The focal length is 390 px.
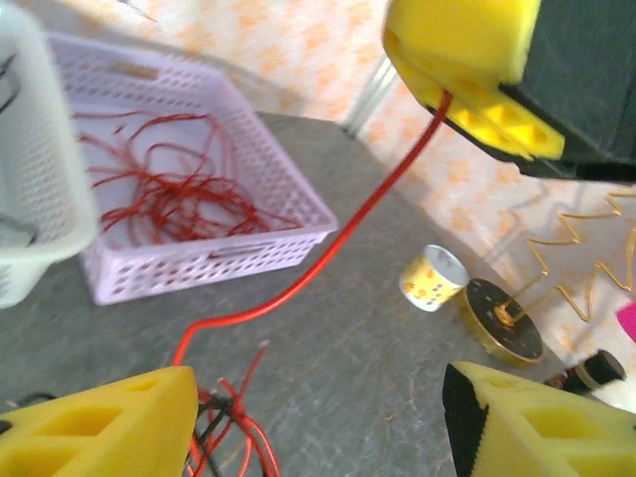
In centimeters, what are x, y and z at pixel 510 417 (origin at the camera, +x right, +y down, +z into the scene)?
(3.3, 3.0, 6.5)

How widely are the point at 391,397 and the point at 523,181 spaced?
1.562 feet

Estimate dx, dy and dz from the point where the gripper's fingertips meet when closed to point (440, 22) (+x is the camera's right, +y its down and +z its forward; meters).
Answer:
(0.031, -0.090, 0.005)

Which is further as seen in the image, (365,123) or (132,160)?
(365,123)

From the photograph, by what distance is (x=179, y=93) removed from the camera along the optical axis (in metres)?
0.572

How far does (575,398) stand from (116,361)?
0.323 meters

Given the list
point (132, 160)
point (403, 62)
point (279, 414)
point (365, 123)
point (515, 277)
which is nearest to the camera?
point (403, 62)

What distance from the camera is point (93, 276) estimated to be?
32.6 cm

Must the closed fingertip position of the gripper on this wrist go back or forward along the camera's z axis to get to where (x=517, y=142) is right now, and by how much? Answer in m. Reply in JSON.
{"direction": "forward", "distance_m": 0.028}

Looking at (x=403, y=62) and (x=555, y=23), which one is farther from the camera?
(x=403, y=62)

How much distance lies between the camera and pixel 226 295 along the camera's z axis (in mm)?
408

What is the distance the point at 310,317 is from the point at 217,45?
1.500 feet

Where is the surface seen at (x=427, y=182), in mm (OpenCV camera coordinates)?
(240, -120, 818)

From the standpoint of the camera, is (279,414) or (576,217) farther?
(576,217)

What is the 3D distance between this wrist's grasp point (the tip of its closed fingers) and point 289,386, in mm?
296

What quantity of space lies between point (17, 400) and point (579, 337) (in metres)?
0.746

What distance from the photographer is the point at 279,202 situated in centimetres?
51.1

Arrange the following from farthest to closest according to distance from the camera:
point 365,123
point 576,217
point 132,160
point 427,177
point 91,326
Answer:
point 365,123, point 427,177, point 576,217, point 132,160, point 91,326

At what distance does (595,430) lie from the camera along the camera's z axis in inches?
2.47

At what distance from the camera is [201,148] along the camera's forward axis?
56.3 cm

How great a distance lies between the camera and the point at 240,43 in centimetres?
63.6

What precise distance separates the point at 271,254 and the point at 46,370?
0.220m

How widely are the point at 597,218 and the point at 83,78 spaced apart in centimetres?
76.4

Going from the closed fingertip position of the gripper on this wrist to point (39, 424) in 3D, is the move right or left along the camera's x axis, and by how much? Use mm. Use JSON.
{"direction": "left", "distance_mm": 48}

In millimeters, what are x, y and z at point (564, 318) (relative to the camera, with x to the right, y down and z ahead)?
(425, 133, 654)

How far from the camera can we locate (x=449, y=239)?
0.764 meters

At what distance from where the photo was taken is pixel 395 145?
0.865 m
